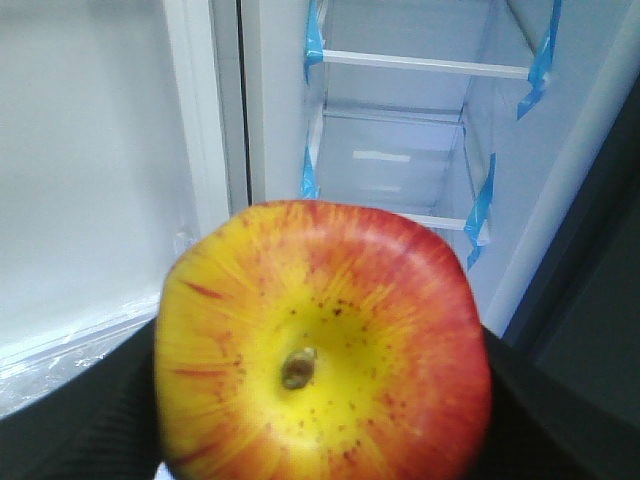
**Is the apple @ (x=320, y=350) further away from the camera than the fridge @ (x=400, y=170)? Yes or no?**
no

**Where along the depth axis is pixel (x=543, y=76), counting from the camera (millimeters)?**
It's roughly 577 millimeters from the lens.

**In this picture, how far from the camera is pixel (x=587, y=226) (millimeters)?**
Approximately 518 millimeters.

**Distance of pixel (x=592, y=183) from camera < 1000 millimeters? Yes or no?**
yes

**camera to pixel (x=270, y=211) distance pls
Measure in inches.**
3.7 inches.

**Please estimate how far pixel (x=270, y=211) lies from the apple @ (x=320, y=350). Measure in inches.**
The distance is about 1.1 inches.

